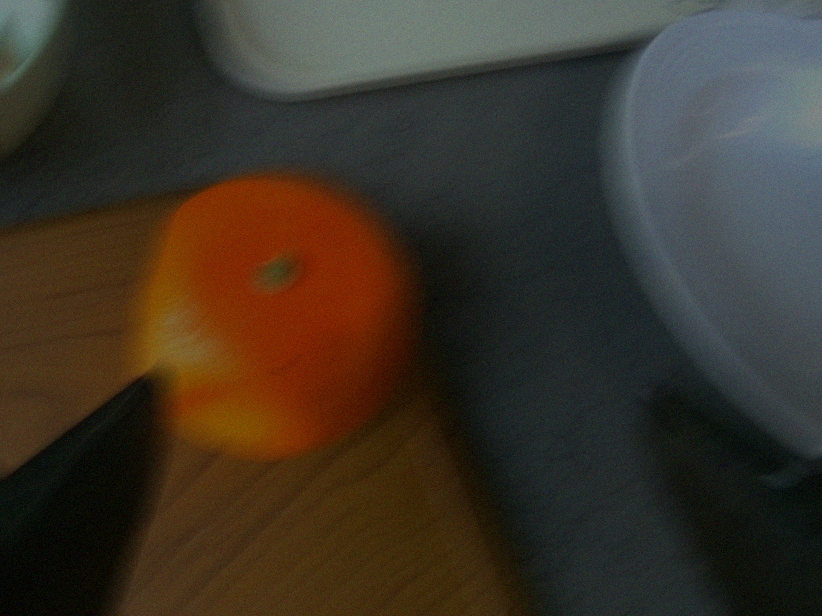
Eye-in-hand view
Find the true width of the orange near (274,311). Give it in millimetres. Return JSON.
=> {"result_mm": 66}
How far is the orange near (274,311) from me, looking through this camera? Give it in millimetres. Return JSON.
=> {"result_mm": 133}
